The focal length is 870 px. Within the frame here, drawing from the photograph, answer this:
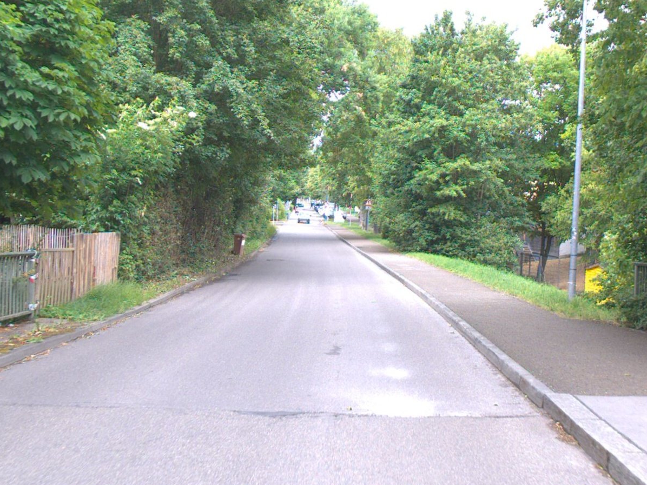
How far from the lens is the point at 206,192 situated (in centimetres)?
2856

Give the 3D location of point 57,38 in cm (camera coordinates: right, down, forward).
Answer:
(-367, -269, 1229)

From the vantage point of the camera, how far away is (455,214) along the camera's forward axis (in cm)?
4286

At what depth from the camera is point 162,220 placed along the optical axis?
21608mm

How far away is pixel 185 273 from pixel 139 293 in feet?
24.0

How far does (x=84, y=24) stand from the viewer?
12.5 meters

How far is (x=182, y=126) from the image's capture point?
18909mm

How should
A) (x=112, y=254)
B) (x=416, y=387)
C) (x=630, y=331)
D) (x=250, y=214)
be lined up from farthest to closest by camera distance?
1. (x=250, y=214)
2. (x=112, y=254)
3. (x=630, y=331)
4. (x=416, y=387)

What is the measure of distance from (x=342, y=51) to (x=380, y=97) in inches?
147

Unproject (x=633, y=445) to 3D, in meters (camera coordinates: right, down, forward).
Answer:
(2.10, 1.31, 5.82)

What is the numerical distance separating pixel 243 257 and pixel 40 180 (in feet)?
88.3

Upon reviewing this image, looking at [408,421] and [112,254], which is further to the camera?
[112,254]

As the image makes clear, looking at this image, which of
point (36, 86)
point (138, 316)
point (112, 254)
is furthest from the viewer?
point (112, 254)

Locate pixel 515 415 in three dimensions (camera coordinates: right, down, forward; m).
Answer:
(1.65, 1.41, 7.43)

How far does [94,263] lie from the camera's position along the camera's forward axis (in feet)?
55.1

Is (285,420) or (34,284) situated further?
(34,284)

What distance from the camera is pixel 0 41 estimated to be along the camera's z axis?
11358 millimetres

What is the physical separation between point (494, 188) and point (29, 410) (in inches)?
1446

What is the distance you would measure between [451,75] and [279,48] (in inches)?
800

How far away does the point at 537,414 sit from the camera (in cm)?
737

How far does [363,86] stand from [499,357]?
4837cm

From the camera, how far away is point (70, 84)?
1198 centimetres

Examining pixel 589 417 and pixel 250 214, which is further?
pixel 250 214
